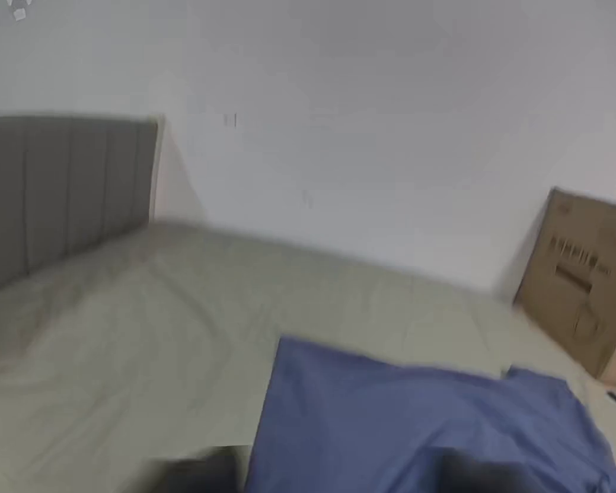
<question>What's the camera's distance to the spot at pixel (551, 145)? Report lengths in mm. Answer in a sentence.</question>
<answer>The estimated depth of the spot at pixel (551, 145) from the camera is 1069 millimeters.</answer>
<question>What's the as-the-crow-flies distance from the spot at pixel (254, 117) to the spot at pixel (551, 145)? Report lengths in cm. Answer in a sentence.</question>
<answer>The spot at pixel (254, 117) and the spot at pixel (551, 145) sit about 112 centimeters from each other.</answer>
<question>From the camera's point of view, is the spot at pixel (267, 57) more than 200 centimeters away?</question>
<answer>No.</answer>
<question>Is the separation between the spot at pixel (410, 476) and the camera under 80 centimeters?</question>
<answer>Yes.</answer>
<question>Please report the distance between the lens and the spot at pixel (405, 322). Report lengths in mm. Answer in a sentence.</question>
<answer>Seen from the camera, the spot at pixel (405, 322) lies at a depth of 750 millimeters.</answer>
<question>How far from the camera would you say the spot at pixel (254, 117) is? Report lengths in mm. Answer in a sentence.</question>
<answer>The estimated depth of the spot at pixel (254, 117) from the camera is 1149 millimeters.</answer>
